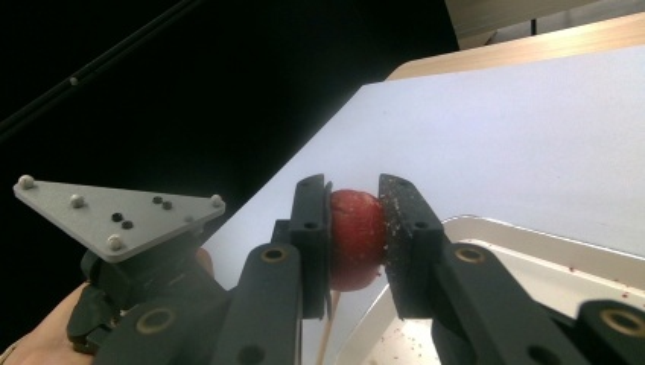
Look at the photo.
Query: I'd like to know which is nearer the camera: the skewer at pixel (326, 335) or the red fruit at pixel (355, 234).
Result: The red fruit, it seems.
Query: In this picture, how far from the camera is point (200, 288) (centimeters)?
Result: Its depth is about 18.8 cm.
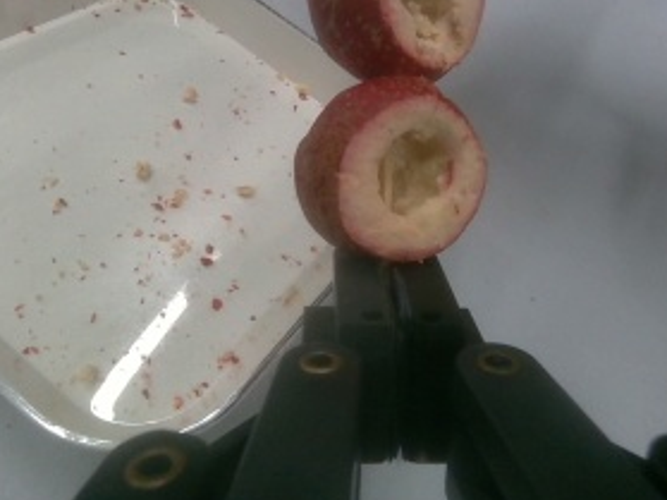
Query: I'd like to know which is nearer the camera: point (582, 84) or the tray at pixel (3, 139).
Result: The tray at pixel (3, 139), it seems.
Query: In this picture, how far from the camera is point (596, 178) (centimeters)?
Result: Its depth is about 23.3 cm.
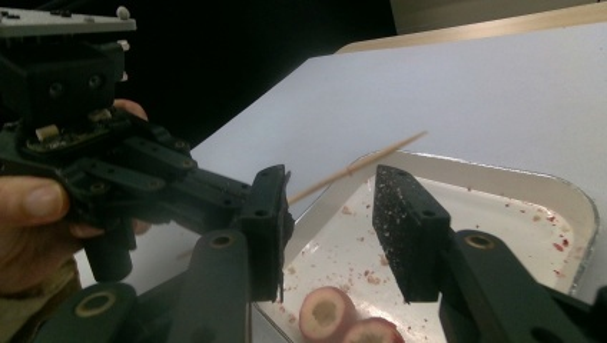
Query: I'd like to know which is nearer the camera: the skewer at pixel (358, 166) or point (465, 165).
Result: Point (465, 165), it seems.
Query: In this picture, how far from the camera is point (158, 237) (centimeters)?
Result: Its depth is about 33.2 cm.
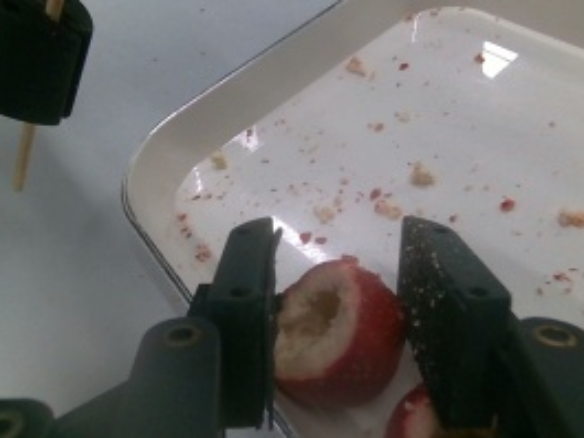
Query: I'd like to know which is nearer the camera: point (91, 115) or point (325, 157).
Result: Point (325, 157), it seems.
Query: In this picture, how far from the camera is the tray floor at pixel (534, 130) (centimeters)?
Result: Its depth is about 13.5 cm.
